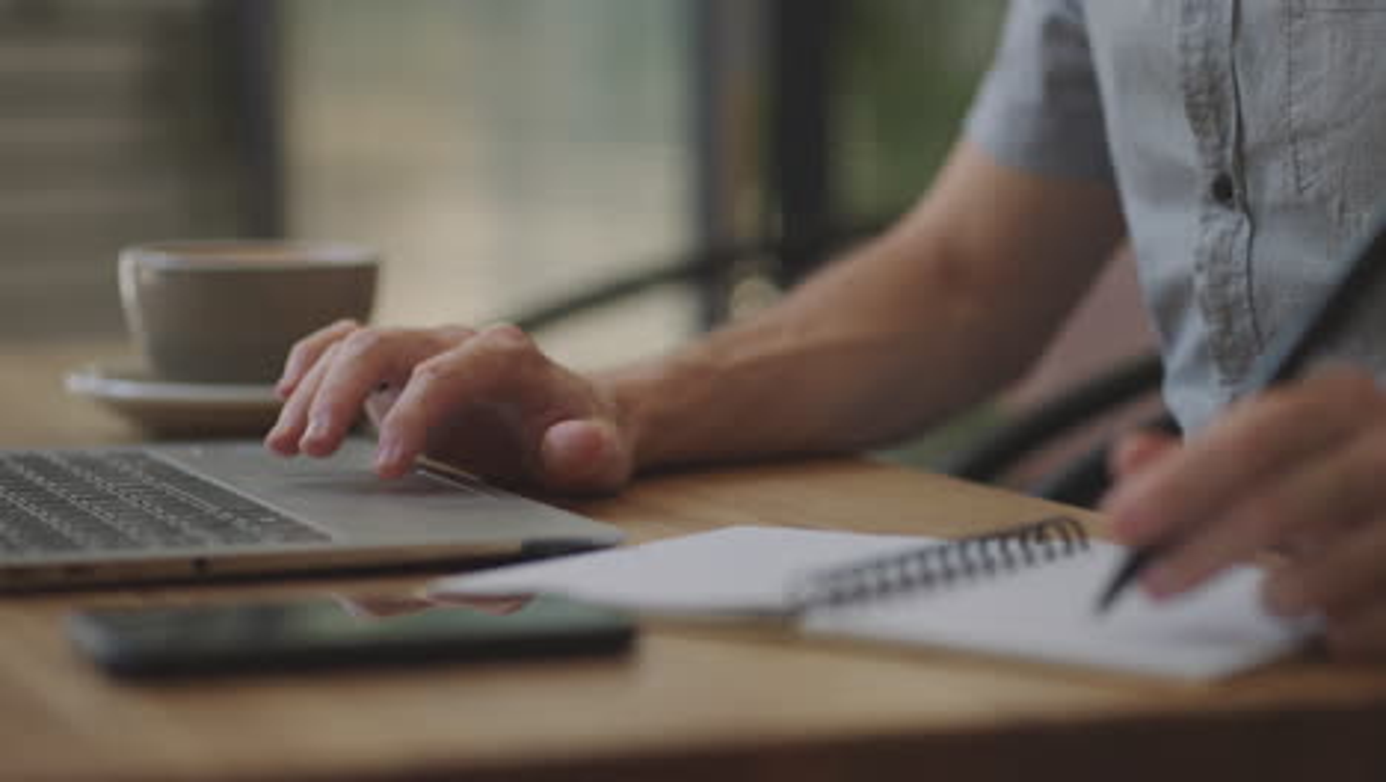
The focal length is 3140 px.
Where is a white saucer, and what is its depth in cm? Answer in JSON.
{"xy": [179, 401], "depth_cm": 119.3}
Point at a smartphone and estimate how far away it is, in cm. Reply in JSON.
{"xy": [339, 632], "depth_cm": 83.8}
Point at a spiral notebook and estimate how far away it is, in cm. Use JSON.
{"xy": [925, 593], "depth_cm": 87.6}
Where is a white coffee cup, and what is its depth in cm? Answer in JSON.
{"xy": [238, 303], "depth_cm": 120.6}
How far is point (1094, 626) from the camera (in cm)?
85.0
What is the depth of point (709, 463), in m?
1.157
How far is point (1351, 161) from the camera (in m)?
1.149
